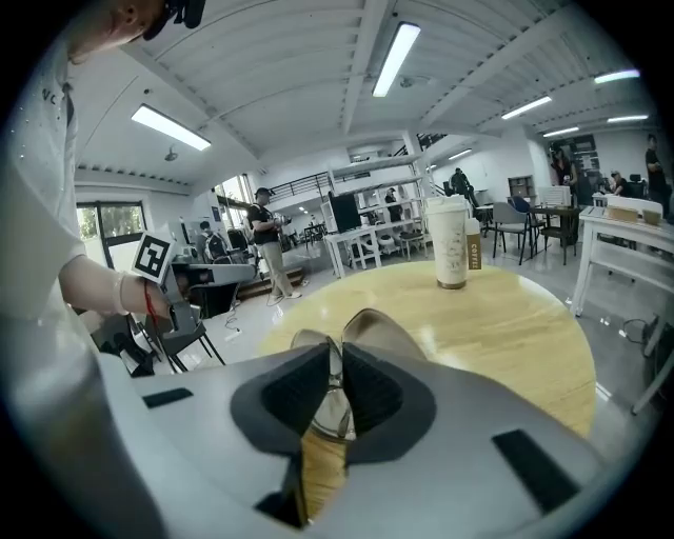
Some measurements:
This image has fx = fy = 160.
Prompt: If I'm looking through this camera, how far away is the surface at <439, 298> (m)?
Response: 0.288

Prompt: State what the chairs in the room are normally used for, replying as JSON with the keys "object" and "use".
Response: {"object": "chair", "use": "sitting on"}

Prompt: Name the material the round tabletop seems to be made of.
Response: Light-coloured wood

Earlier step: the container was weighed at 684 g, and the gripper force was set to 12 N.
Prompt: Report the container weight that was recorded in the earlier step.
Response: The container was recorded as weighing 684 g.

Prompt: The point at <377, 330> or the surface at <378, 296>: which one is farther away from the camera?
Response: surface at <378, 296>

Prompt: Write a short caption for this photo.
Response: Gripper at work in a busy workshop

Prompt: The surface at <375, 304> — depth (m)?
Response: 0.343

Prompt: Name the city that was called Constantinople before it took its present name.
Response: The city once called Constantinople is now Istanbul.

